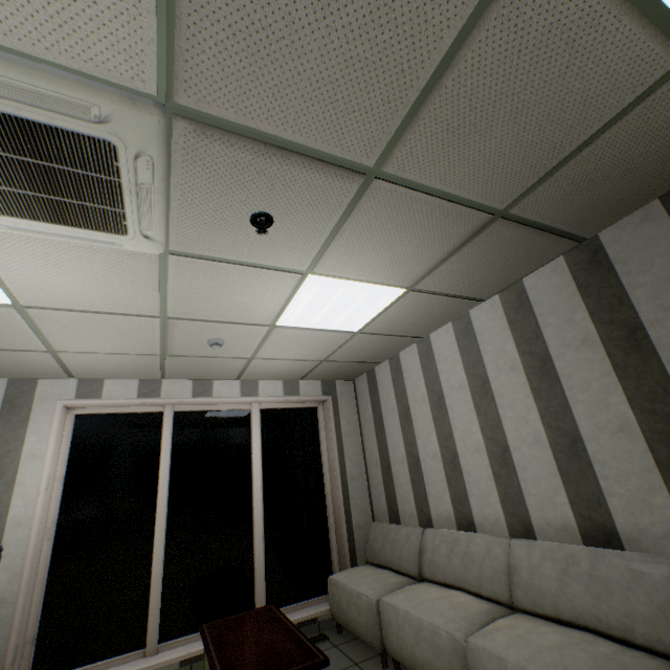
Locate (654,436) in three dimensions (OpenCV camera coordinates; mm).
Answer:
(2122, 670, 2223)

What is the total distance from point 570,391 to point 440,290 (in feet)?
4.38

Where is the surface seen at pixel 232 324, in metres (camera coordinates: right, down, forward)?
(-1.00, -0.11, 3.29)

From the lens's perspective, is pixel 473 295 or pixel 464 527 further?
pixel 464 527

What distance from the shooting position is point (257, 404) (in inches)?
204

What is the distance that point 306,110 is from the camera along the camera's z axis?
145 centimetres

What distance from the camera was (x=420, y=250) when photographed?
2.52 m

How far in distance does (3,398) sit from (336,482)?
4.30m

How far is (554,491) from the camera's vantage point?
2770 mm

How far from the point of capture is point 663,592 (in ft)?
6.63

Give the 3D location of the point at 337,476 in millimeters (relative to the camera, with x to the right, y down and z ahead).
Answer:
(40, 2170, 5125)

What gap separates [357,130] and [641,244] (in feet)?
7.27

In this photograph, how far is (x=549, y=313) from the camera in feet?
9.52

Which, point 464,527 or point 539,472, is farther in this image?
point 464,527

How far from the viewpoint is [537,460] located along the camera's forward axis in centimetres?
291

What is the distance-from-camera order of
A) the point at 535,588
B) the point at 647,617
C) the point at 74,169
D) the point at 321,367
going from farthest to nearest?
the point at 321,367, the point at 535,588, the point at 647,617, the point at 74,169

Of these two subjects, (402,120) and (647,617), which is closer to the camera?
(402,120)

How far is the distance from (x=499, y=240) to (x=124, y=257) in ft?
8.68

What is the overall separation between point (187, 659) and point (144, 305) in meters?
3.89

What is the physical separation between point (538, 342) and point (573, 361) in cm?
32

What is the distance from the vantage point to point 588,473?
2553 millimetres

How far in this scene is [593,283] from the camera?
261cm

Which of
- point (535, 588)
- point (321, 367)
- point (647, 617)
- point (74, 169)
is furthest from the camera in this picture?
point (321, 367)
